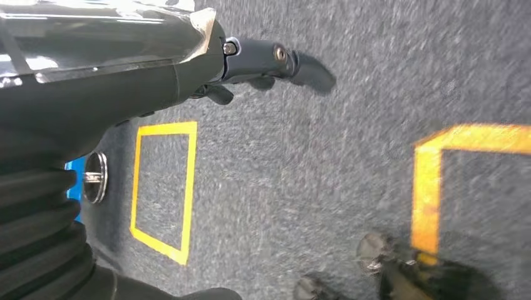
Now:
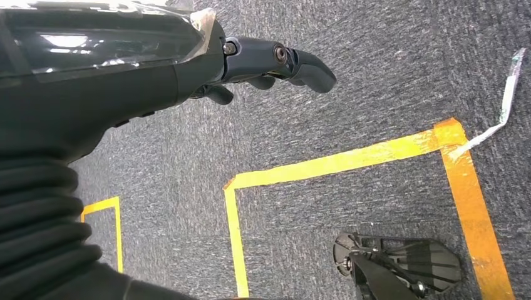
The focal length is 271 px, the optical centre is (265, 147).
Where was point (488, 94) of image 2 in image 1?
out of view
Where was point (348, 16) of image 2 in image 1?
out of view
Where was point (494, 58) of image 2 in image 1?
out of view
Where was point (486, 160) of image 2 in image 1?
out of view
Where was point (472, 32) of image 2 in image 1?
out of view
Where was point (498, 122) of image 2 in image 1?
out of view
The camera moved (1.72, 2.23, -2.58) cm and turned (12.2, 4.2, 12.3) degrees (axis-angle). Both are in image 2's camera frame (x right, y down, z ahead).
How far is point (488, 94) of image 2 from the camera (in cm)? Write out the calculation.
Same point in image 1: out of view, so can't triangulate
Depth ≈ 26.2 cm
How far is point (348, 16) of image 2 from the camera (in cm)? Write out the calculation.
Same point in image 1: out of view, so can't triangulate
Depth ≈ 34.9 cm
